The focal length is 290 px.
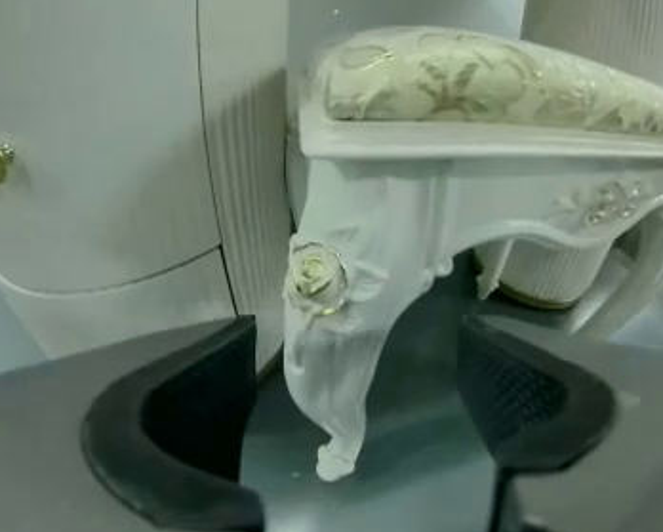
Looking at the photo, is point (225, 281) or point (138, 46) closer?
point (138, 46)

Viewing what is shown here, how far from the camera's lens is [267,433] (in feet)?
1.30

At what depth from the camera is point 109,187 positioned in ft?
0.55

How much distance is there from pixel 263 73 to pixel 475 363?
0.924 feet

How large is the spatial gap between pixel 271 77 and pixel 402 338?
437 mm

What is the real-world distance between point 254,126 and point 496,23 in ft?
2.31

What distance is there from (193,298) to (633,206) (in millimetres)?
355

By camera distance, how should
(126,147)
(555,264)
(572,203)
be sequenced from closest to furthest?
(572,203)
(126,147)
(555,264)

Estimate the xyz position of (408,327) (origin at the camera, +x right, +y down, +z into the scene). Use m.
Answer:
(0.132, 0.111, 0.510)

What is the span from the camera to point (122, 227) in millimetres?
190

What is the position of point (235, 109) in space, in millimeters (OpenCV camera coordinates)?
(-86, -128, 217)

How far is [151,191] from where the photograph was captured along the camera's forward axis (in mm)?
191

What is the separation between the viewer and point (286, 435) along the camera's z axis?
0.40m

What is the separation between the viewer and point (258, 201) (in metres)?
0.30

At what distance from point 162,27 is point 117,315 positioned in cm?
22.4

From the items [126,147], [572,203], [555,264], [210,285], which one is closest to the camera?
[572,203]

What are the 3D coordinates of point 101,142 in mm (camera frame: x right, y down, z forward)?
(-148, -67, 148)

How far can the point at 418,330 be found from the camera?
50.4 centimetres

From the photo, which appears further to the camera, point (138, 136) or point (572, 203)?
point (138, 136)

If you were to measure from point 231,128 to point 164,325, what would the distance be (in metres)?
0.19

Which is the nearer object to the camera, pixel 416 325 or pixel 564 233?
pixel 564 233

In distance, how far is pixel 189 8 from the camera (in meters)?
0.13

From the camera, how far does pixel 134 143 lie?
0.16 m
